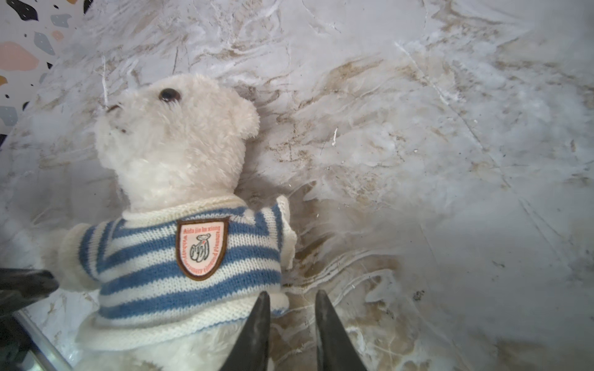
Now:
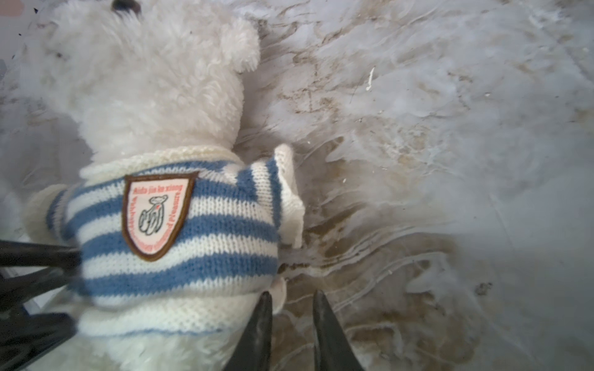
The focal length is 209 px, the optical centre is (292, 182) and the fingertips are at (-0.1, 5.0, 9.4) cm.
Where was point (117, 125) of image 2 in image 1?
[160, 180]
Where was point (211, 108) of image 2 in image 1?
[226, 166]
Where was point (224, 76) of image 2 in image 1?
[236, 143]
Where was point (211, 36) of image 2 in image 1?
[228, 115]
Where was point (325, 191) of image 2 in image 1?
[303, 224]
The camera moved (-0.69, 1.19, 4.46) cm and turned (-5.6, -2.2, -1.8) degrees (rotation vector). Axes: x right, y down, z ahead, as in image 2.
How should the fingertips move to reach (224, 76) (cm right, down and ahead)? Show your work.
In image 1: (236, 143)
Lens distortion: small, but non-square pixels can throw off triangulation
Estimated depth ≈ 13.5 cm
Right of the camera ≈ -4.4 cm
Down from the camera ≈ -6.4 cm
From the fingertips = (right, down, depth) − fingertips = (-4.4, -6.4, 13.5) − (-0.1, 5.0, 9.4) = (-4.3, -11.4, 4.1) cm
Between the fingers? no
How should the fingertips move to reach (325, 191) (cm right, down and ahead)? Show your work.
In image 1: (303, 224)
Lens distortion: small
With the camera's turn undone = (303, 224) rotated by (5.6, 2.2, 1.8) degrees = (310, 204)
Disparity in x = 310 − 325 = -15 px
Pixels from centre = 310 − 292 = 18 px
Depth = (focal length × move right − pixels from centre × move ahead) / disparity = (209 × (-0.69) − 18 × 4.46) / (-15) = (-144.21 − 80.28) / (-15) = -224.49 / (-15) = 15.0 cm
Right of the camera = (x − centre x) × depth / focal length = (325 − 292) × 15.0 / 209 = 2.4 cm
Down from the camera = (y − centre y) × depth / focal length = (191 − 182) × 15.0 / 209 = 0.6 cm
From the fingertips = (right, down, depth) − fingertips = (2.4, 0.6, 15.0) − (-0.1, 5.0, 9.4) = (2.5, -4.4, 5.6) cm
Between the fingers? no
